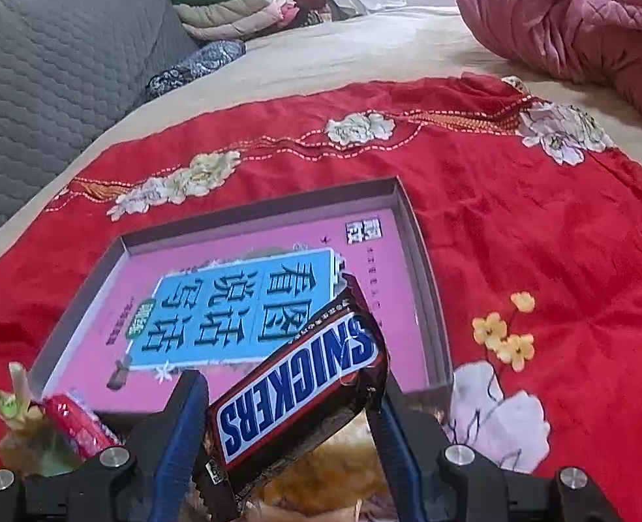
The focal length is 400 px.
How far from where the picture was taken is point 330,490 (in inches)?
6.31

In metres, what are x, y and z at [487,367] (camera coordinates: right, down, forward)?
(0.099, 0.061, 0.217)

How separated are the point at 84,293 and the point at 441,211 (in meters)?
0.340

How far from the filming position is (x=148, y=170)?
0.602 metres

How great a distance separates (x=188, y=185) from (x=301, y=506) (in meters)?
0.437

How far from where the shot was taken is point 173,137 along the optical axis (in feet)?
2.204

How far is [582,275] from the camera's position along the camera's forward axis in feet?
0.832

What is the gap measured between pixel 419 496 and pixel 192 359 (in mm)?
235

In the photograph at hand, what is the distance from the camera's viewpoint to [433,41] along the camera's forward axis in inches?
36.01

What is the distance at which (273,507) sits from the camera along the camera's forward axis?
0.163 m

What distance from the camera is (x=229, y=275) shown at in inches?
13.58

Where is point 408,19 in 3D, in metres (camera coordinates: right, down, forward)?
(0.335, -0.877, 1.250)

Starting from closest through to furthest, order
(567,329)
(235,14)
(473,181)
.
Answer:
1. (567,329)
2. (473,181)
3. (235,14)

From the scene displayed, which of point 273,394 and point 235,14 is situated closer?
point 273,394

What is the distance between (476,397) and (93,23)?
4.769ft

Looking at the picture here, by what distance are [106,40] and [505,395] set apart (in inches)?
56.95

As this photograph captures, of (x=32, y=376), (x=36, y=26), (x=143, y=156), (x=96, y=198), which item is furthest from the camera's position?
(x=36, y=26)

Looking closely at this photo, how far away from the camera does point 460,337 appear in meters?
0.239

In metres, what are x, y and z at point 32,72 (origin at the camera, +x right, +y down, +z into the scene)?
(-0.742, -0.510, 0.766)

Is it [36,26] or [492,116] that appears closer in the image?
[492,116]

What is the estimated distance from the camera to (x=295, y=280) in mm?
319

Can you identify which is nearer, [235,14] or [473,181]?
[473,181]

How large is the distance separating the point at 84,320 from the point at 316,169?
0.299 meters
